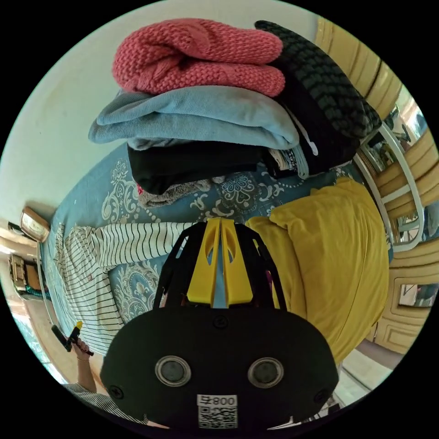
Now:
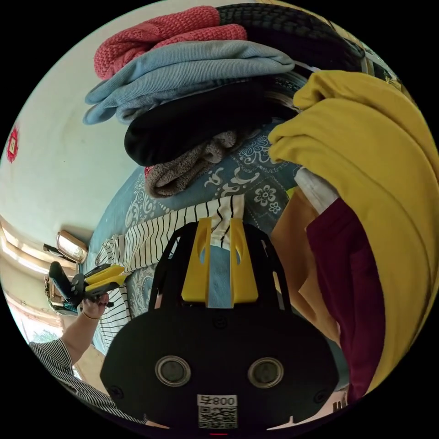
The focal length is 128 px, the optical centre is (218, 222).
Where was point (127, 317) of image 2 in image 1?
[113, 305]
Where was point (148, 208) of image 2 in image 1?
[131, 208]
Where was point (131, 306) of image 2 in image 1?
[115, 295]
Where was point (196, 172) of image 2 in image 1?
[185, 193]
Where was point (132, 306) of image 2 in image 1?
[118, 295]
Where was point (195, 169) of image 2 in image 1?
[185, 191]
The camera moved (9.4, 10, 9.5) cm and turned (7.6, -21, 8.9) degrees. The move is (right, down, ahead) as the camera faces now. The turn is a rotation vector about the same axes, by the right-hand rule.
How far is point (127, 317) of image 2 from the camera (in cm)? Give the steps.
In image 1: (113, 305)
Lens distortion: too large to triangulate
Estimated depth ≈ 31.3 cm
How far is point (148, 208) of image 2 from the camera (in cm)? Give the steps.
In image 1: (131, 208)
Lens distortion: too large to triangulate
Estimated depth ≈ 43.2 cm
